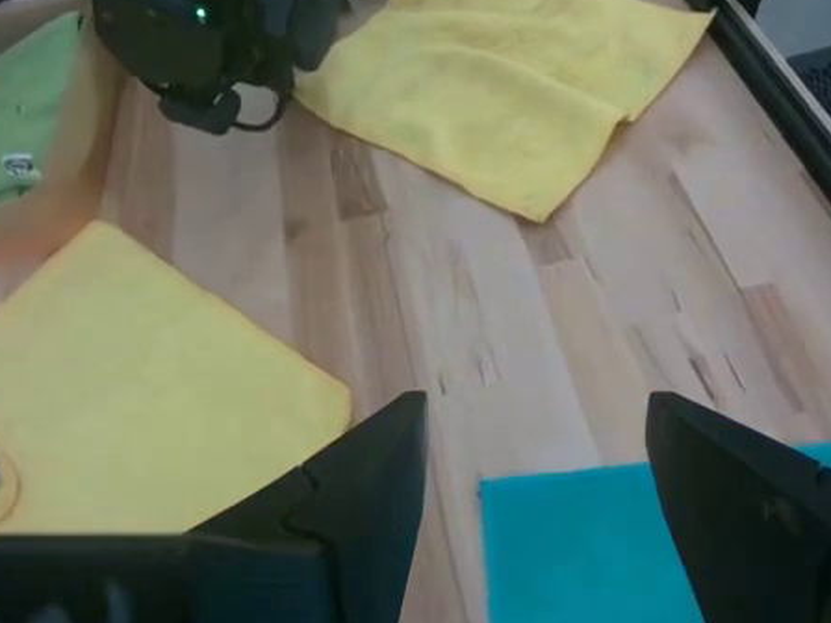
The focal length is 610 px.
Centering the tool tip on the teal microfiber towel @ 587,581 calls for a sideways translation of 4.6 centimeters to the right.
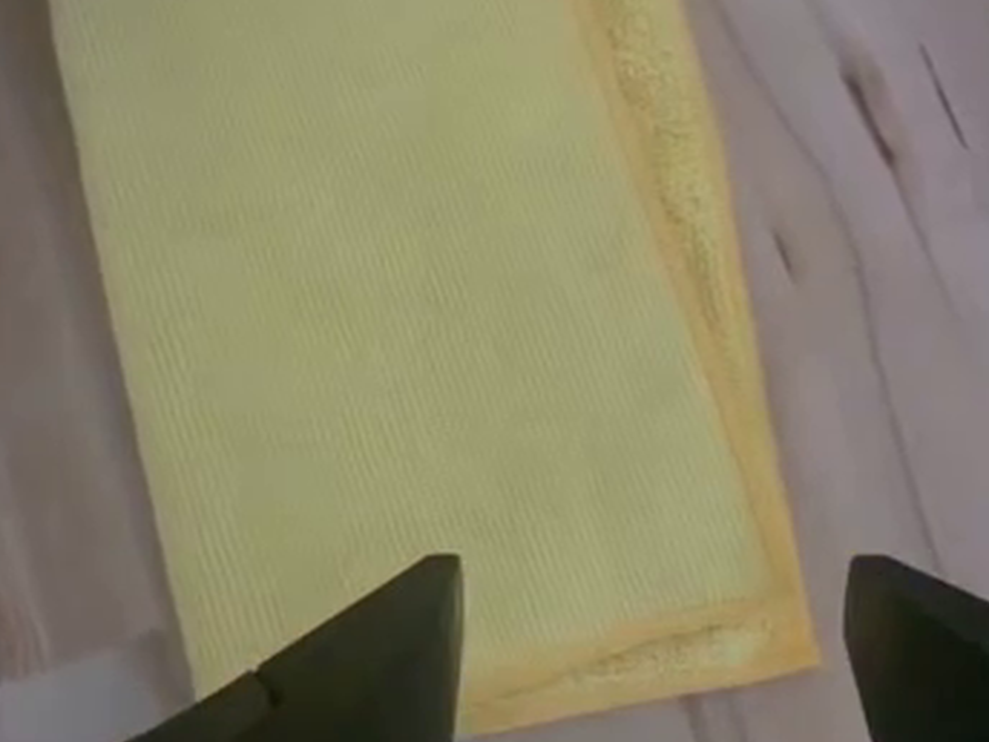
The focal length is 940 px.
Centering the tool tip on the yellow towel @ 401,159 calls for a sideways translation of 5.4 centimeters to the left.
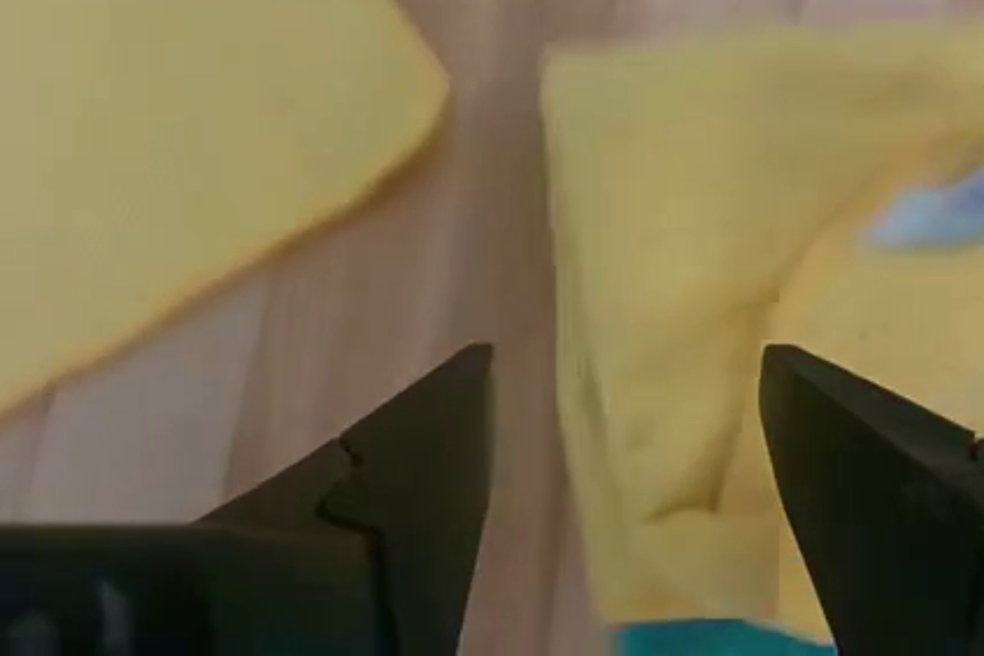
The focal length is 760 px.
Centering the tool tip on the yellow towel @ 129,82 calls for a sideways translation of 12.6 centimeters to the left.
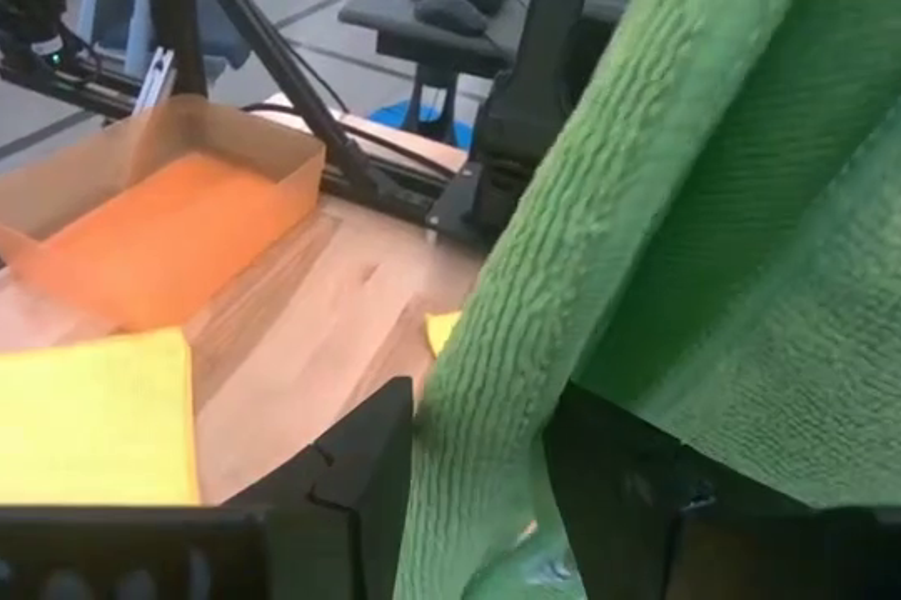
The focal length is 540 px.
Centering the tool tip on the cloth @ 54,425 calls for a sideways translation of 25.9 centimeters to the left.
